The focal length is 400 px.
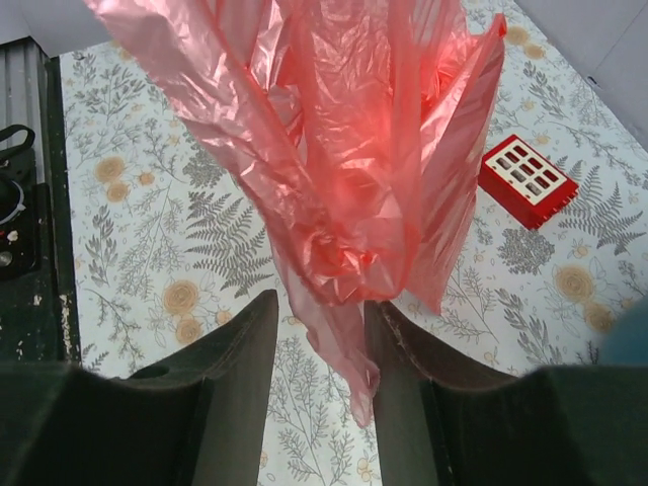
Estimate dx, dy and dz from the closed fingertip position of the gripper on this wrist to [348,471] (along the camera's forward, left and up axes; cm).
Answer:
(21.1, -2.4, -18.5)

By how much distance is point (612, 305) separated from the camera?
41.1cm

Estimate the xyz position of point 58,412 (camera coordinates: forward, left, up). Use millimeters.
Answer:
(33, 22, -14)

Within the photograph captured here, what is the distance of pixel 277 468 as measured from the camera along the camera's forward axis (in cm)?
36.4

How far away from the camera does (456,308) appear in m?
0.418

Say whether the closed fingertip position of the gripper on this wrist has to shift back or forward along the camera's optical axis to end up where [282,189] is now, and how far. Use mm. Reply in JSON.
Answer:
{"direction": "back", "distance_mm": 38}

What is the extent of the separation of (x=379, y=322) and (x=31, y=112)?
67.4cm

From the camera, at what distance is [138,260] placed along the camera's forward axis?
0.461 metres

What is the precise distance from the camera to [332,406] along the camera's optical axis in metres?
0.384

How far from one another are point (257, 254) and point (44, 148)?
35.4 cm

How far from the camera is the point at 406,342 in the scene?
94 millimetres

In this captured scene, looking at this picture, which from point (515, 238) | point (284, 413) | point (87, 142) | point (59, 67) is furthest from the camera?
point (59, 67)

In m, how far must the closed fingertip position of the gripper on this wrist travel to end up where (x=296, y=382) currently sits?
0.273

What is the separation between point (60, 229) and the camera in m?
0.487

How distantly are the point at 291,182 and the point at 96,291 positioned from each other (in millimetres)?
424

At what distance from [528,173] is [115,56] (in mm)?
618

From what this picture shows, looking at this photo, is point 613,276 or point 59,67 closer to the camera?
point 613,276

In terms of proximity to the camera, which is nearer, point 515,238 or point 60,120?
point 515,238

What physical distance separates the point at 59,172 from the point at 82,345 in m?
0.246

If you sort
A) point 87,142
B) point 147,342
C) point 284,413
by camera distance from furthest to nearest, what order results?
point 87,142
point 147,342
point 284,413

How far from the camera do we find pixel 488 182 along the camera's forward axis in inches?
18.23

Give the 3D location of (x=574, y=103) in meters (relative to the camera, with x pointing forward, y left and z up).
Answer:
(0.526, -0.335, 0.192)

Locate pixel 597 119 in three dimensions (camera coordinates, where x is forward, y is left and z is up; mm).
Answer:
(513, -357, 166)

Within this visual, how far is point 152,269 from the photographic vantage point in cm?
45.5

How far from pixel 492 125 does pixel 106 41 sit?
2.068 ft

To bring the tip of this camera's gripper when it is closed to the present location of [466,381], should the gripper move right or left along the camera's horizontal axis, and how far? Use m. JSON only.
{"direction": "right", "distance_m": 0.026}

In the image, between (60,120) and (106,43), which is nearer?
(60,120)
